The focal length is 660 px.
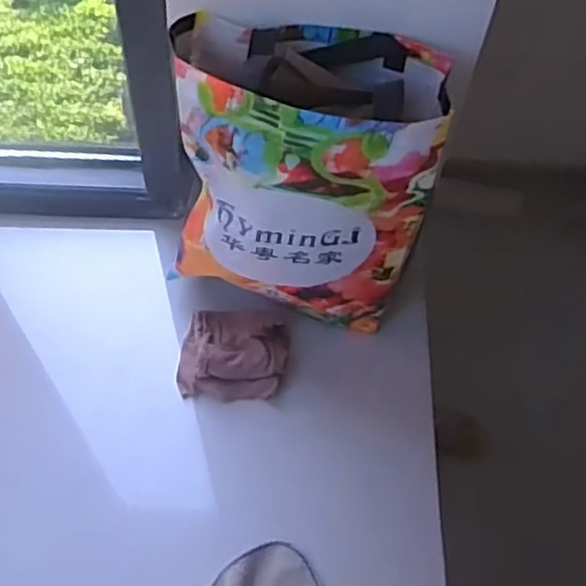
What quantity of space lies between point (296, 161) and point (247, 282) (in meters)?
0.205

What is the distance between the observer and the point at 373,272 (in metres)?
0.758

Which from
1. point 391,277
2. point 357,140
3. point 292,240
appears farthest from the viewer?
point 391,277

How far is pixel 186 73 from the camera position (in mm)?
633

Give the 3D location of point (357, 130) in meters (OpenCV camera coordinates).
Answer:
(0.055, -0.140, 0.599)

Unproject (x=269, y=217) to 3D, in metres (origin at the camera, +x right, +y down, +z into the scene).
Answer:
(-0.025, -0.076, 0.677)

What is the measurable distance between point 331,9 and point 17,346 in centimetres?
105.2

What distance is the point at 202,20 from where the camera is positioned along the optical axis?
698 millimetres

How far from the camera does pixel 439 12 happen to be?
0.692m

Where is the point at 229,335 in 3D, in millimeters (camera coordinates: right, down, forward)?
(-79, 53, 816)

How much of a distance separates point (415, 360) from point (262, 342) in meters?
0.192

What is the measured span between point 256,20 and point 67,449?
1.179 metres

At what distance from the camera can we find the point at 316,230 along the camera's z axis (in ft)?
2.261

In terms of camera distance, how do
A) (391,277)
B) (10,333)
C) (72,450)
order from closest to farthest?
(391,277) < (10,333) < (72,450)

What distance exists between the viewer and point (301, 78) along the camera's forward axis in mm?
671

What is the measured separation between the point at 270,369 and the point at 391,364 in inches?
6.16

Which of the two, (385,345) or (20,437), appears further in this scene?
(20,437)

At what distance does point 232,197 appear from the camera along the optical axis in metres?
0.683

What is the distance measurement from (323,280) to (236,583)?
338mm

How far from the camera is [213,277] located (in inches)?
32.31

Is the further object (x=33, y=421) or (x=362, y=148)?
(x=33, y=421)

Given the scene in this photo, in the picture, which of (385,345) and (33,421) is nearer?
(385,345)

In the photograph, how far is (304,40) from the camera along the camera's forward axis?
2.362ft
